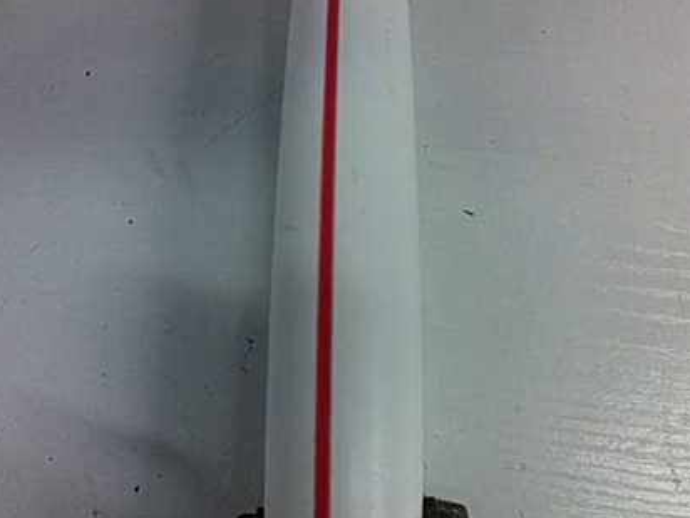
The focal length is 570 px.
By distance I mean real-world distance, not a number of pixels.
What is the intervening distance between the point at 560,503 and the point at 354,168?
0.232ft

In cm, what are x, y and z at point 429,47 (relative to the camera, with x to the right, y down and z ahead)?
(1.9, -4.9, 12.4)

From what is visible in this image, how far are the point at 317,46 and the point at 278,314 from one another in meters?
0.054

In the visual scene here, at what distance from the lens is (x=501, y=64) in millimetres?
119

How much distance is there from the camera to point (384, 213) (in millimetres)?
100

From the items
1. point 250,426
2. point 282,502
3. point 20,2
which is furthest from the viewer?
point 20,2

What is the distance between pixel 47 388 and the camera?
0.398ft

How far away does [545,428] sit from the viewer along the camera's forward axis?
0.095m

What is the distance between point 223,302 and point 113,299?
0.029 m

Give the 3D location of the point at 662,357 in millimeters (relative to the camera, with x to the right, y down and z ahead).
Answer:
(59, 19, 94)

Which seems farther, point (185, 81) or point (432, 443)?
point (185, 81)

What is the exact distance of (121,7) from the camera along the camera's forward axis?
6.12 inches

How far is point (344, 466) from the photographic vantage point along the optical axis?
8.3 cm

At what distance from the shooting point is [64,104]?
0.486 ft

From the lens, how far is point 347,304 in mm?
93

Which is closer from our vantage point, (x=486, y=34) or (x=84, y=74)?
(x=486, y=34)

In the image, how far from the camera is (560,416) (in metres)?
0.095

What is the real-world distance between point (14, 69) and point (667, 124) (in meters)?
0.190

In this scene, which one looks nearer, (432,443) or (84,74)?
(432,443)

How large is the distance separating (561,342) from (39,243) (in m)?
0.126

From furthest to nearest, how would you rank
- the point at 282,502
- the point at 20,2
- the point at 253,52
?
the point at 20,2 > the point at 253,52 > the point at 282,502

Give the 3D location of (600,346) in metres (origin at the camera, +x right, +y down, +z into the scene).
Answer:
(0.047, 0.016, 0.097)
